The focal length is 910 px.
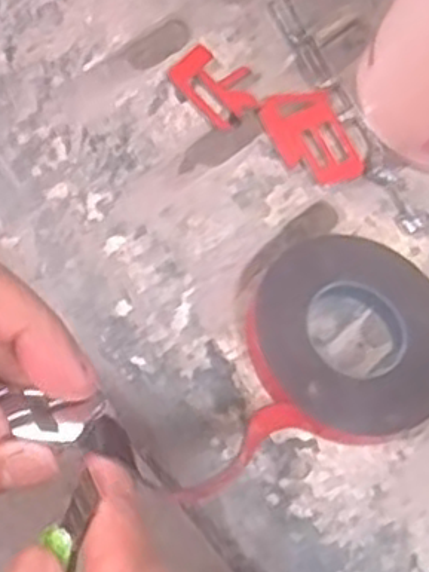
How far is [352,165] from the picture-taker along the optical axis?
40.9cm

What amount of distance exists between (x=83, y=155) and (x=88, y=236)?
3.5cm

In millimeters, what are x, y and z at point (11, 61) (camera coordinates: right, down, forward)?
(-85, -94, 370)

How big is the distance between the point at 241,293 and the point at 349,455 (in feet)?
0.247

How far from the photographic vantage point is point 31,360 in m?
0.261

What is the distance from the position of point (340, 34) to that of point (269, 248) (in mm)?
114

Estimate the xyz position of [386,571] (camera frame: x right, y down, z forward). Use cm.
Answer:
(6.1, 10.1, 34.9)

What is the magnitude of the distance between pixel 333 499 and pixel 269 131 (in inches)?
6.13

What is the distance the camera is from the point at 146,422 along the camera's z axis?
0.357 meters

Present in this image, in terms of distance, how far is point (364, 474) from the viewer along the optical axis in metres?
0.361

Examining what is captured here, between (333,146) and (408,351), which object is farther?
(333,146)

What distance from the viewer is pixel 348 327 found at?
38.5 cm

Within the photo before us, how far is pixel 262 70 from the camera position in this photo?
1.342 ft

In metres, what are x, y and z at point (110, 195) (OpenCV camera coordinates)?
(-0.043, -0.037, 0.373)

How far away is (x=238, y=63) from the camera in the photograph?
407mm

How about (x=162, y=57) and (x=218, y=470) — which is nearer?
(x=218, y=470)

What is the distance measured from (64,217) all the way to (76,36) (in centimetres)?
8.1

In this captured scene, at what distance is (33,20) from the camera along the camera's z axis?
374 millimetres

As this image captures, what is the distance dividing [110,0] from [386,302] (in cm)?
17.4

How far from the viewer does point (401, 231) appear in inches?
15.93
